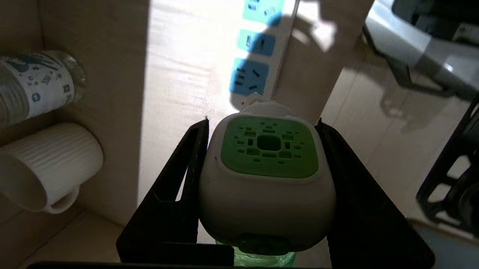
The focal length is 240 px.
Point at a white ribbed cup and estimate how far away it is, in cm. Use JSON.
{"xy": [50, 161], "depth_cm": 30.1}
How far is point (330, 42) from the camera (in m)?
0.232
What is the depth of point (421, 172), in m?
1.140
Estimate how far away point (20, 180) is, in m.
0.333
